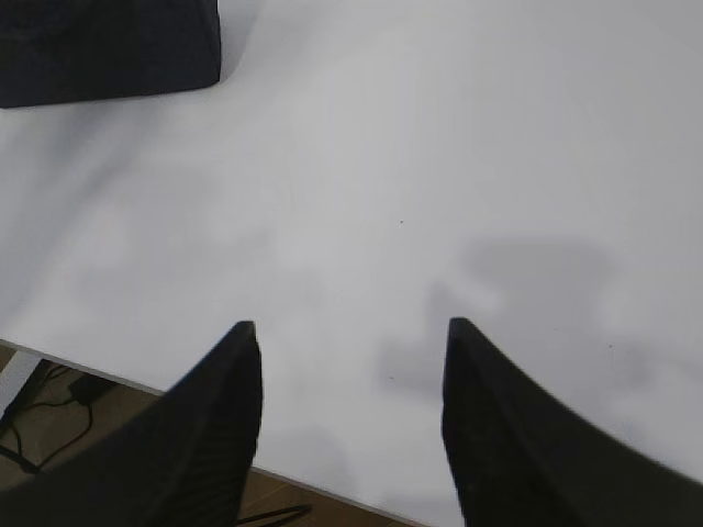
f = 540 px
Input: what is distance of the point at column 171, row 276 to the camera
Answer in a sentence.
Output: The estimated depth of the point at column 171, row 276 from the camera is 0.398 meters.
Input: I want to know how far the point at column 12, row 190 is from the camera. Answer in a sentence.
Output: From the lens, the point at column 12, row 190 is about 0.451 meters away.
Input: What's the depth to the point at column 112, row 19? Answer in a sentence.
Output: Looking through the camera, the point at column 112, row 19 is about 0.432 meters away.
Input: distance camera the point at column 575, row 473
Answer in a sentence.
Output: The distance from the camera to the point at column 575, row 473 is 0.066 meters.
Input: Identify the one closer to the camera: the point at column 280, row 427 or the point at column 443, row 269. Answer in a sentence.
Output: Measured from the camera, the closer of the point at column 280, row 427 and the point at column 443, row 269 is the point at column 280, row 427.
Input: Work out how far the point at column 345, row 366 is from the camera's viewpoint. Answer in a sentence.
Output: Looking through the camera, the point at column 345, row 366 is about 0.354 meters away.
Input: What is the direct line distance between the point at column 12, row 190 and the point at column 345, row 366? Answer in a sentence.
Output: The vector from the point at column 12, row 190 to the point at column 345, row 366 has a length of 0.319 meters.
